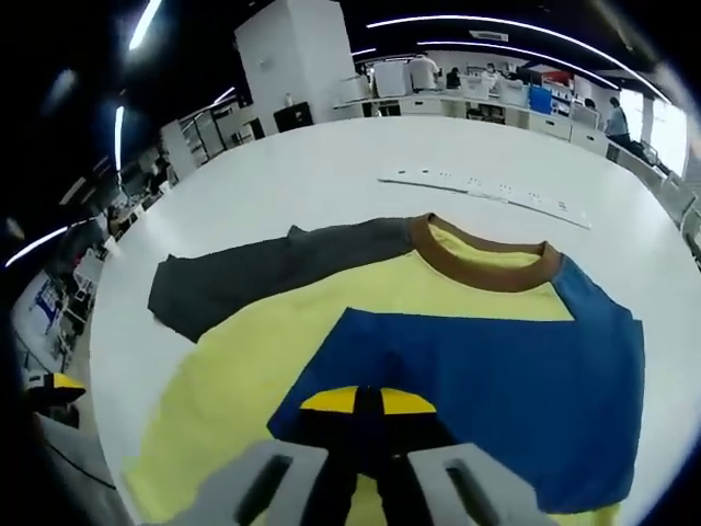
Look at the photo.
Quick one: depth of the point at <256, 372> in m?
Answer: 0.137
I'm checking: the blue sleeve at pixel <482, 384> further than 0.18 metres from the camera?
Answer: No.
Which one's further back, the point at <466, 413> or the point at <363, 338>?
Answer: point at <363, 338>
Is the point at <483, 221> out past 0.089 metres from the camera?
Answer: Yes.
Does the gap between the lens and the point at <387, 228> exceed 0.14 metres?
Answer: Yes.
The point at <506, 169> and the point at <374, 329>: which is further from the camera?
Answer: point at <506, 169>
